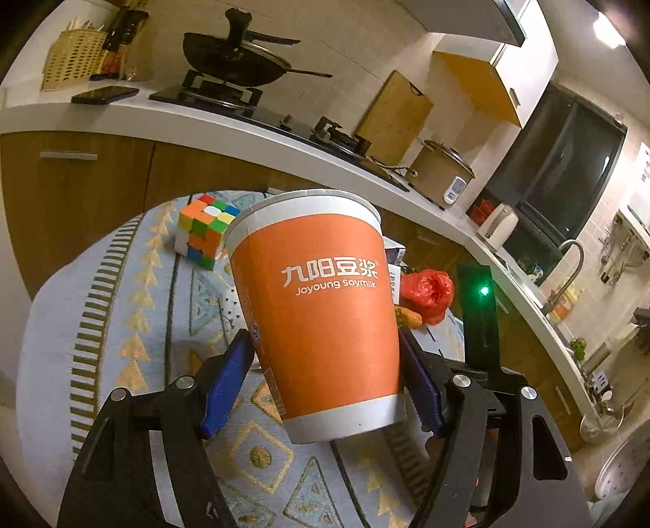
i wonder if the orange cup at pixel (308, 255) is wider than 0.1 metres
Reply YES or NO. NO
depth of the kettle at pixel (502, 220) 1.005 metres
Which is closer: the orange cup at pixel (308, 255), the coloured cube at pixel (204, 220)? The orange cup
